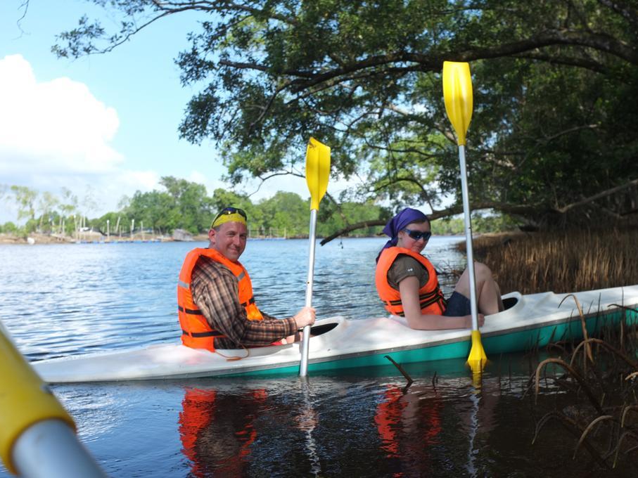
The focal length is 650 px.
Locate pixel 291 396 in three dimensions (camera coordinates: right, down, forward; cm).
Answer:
(-19, 111, 461)

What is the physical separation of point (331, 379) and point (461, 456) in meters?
2.00

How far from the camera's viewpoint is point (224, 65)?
1056 centimetres

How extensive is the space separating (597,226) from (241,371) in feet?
36.1

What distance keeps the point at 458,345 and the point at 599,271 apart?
357cm

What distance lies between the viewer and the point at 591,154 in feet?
41.9

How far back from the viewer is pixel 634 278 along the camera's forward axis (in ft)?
27.0

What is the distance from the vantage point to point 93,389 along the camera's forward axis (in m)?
4.90

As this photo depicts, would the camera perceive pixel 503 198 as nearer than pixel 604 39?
No

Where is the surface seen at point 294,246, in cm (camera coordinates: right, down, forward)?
(-257, 77, 6850)

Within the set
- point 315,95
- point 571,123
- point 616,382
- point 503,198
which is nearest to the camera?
point 616,382

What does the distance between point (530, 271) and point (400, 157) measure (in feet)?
26.4

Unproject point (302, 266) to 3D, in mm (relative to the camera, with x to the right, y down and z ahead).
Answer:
(-670, 1154, 27206)

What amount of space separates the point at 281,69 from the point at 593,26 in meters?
9.87

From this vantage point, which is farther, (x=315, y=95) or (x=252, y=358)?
(x=315, y=95)

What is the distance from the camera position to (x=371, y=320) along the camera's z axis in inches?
224

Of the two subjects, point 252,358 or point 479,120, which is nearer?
point 252,358

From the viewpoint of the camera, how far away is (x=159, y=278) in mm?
21436

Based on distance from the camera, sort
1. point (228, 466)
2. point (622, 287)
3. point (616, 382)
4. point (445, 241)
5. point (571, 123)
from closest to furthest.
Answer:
1. point (228, 466)
2. point (616, 382)
3. point (622, 287)
4. point (571, 123)
5. point (445, 241)

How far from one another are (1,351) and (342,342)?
5265 millimetres

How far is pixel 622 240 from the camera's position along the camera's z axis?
990cm

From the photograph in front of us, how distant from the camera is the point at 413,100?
15388 mm

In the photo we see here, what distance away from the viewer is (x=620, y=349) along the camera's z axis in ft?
14.0
